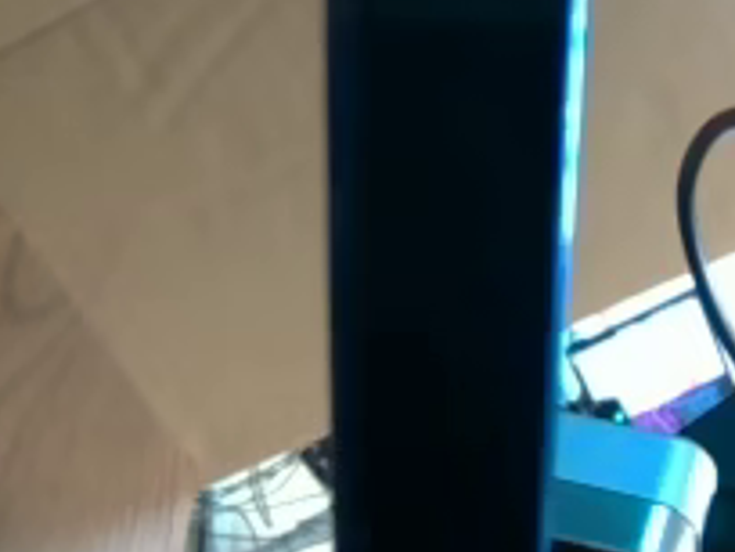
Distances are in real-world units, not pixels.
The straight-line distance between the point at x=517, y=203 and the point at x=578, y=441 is 12.6 cm.
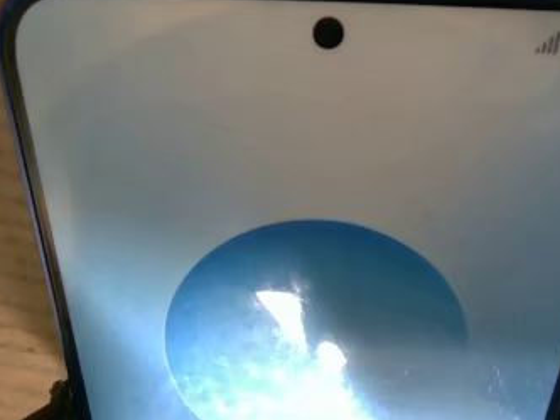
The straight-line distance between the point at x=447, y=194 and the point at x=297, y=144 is 2.0 cm.
